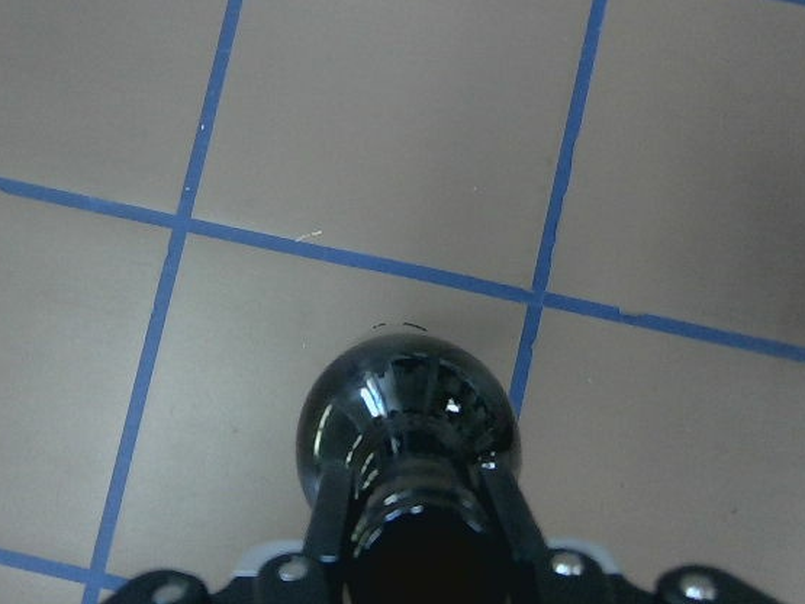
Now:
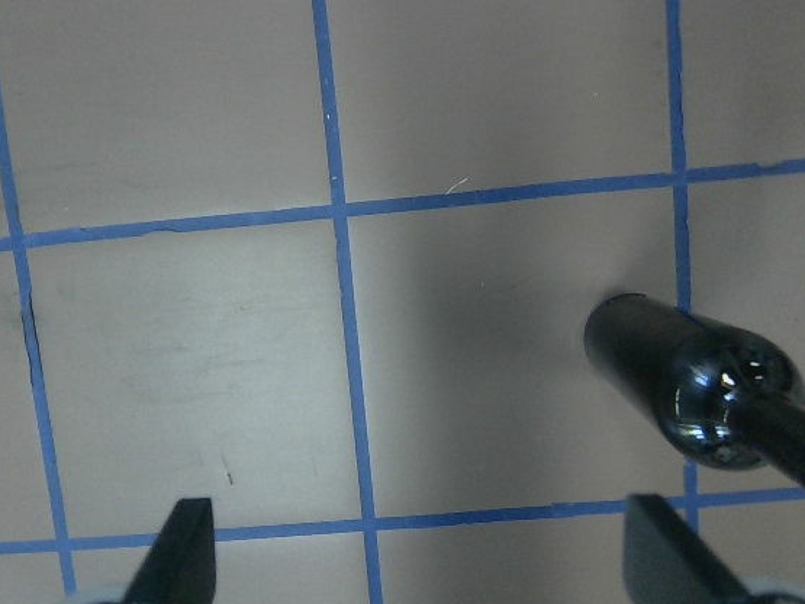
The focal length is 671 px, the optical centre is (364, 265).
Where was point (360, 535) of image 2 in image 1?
[80, 589]
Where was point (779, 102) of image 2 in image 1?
[653, 253]
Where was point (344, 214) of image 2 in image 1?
[185, 228]
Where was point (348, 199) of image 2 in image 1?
[194, 215]
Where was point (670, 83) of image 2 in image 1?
[549, 201]
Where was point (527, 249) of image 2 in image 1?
[360, 323]
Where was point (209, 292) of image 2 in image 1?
[16, 264]
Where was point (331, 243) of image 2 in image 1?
[161, 253]
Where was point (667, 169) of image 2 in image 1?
[527, 285]
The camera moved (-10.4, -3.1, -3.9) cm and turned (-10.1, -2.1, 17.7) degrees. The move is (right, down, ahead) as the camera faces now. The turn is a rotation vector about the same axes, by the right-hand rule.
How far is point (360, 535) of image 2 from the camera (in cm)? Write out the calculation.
In image 1: (80, 589)
Lens distortion: small
With the camera's turn undone = (80, 589) rotated by (10.1, 2.1, -17.7) degrees = (212, 512)
Parallax in x = 212 - 360 = -148 px
Pixels from centre = 212 - 364 = -152 px
Depth = (focal length · move right - pixels from centre · move ahead) / parallax = (671 · (-10.4) - (-152) · (-3.9)) / (-148) = (-6978.4 - 592.8) / (-148) = -7571.2 / (-148) = 51.2 cm
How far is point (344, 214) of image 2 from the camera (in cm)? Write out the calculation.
In image 1: (185, 228)
Lens distortion: small
With the camera's turn undone = (185, 228) rotated by (10.1, 2.1, -17.7) degrees = (187, 163)
Parallax in x = 187 - 344 = -157 px
Pixels from centre = 187 - 364 = -177 px
Depth = (focal length · move right - pixels from centre · move ahead) / parallax = (671 · (-10.4) - (-177) · (-3.9)) / (-157) = (-6978.4 - 690.3) / (-157) = -7668.7 / (-157) = 48.8 cm
